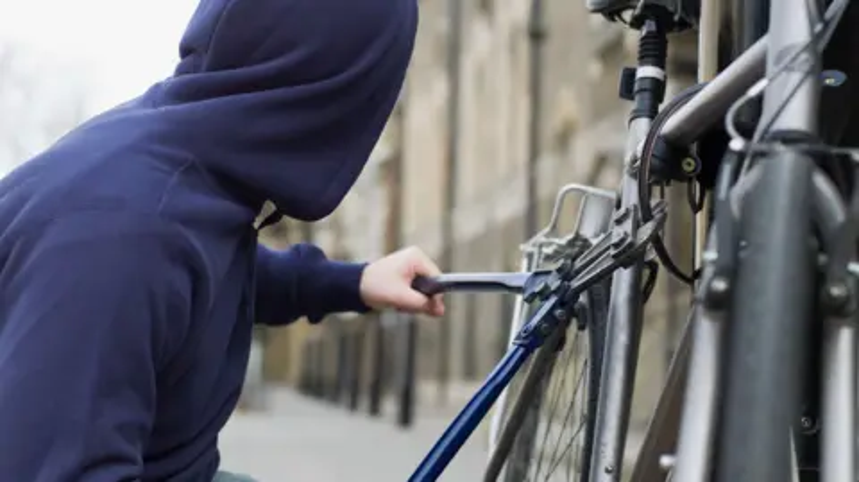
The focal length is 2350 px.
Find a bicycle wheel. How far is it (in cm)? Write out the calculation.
Location: (557, 404)
Edges: (525, 481), (605, 282)
Apparent size = √((605 - 525)² + (481 - 282)²) = 214 px
Real size ≈ 32.9 cm
Depth = focal length × real size / apparent size = 2350 × 32.9 / 214 = 361.3 cm
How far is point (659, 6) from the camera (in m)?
3.40
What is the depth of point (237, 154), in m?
2.86
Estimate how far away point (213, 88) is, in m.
2.89
